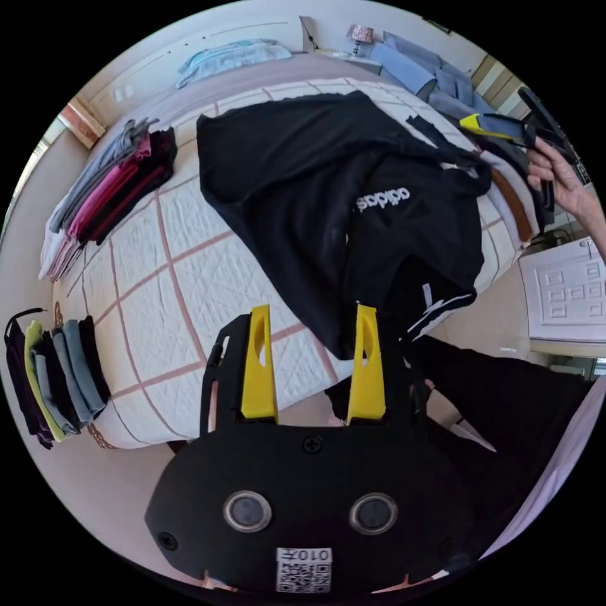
- Could you estimate how far the surface at (197, 433) is from the camera?
- approx. 22.2 centimetres
- What is the distance between the camera and the surface at (292, 398)?
- approx. 22.6 centimetres
- depth of the surface at (211, 243)
- approx. 22.7 centimetres
- Determine the distance from the surface at (292, 398) to the surface at (177, 190).
- approx. 40.1 centimetres
- Checking: how far is the surface at (280, 225) from the surface at (197, 433)?
- approx. 35.0 centimetres
- From the camera's point of view, is the surface at (315, 255) more than 30 centimetres away? (yes/no)
- no
